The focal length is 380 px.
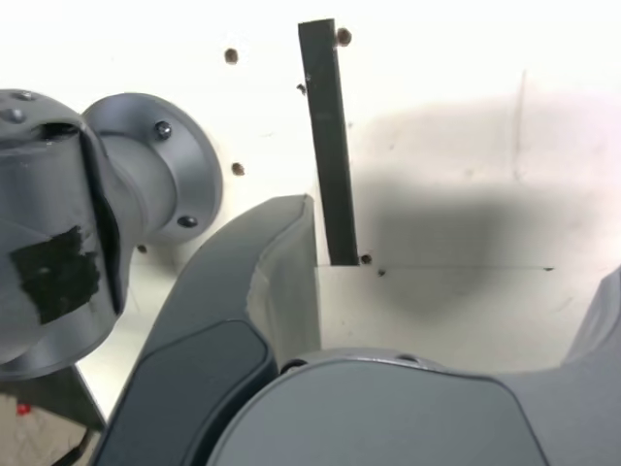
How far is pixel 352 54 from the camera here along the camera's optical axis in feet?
0.654

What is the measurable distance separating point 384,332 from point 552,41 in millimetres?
203

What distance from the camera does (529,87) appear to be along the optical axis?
0.620ft

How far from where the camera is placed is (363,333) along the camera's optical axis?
0.286 meters

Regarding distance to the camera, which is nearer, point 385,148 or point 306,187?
point 385,148

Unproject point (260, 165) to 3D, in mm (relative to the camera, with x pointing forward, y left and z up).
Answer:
(240, 30, 43)

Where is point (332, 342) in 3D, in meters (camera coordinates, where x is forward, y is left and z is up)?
(0.297, -0.019, -0.085)

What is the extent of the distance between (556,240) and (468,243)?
4.9 centimetres

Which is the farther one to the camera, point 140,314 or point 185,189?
point 140,314

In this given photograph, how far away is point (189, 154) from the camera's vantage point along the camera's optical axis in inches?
9.18

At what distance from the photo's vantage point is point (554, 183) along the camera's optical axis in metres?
0.207

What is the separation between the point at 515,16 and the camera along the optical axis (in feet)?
0.580

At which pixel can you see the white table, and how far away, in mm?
[465, 57], 189 mm

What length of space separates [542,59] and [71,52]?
0.879 feet

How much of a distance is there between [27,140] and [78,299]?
0.070 m

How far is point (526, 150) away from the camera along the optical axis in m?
0.203

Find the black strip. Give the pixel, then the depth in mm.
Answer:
(328, 146), 225 mm

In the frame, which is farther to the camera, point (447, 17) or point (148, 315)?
point (148, 315)

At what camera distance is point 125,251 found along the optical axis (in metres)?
0.193
